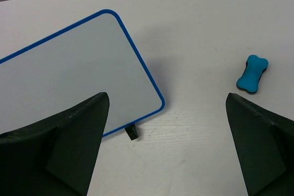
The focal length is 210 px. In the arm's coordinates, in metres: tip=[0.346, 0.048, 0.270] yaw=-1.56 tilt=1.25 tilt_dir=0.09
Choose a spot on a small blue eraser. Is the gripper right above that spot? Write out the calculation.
Small blue eraser: at (252, 74)
Spot straight below the gripper: (198, 128)
Offset right in the picture ≈ 0.106 m
Offset up in the picture ≈ 0.093 m
Picture right, in the arm's axes = (cos(yaw), sin(yaw)) = (cos(-1.56), sin(-1.56)) = (0.011, -1.000)
Picture up, in the arm's axes = (-sin(yaw), cos(yaw)) = (1.000, 0.011)
Move = offset right · picture right + offset up · picture up = 0.106 · (0.011, -1.000) + 0.093 · (1.000, 0.011) = (0.094, -0.105) m
Goal = tip + move = (0.346, 0.048) + (0.094, -0.105) = (0.440, -0.057) m
Length of the move = √(0.094² + (-0.105)²) = 0.141 m
Lined up (within 0.02 m)? 0.141 ≥ 0.02, so no
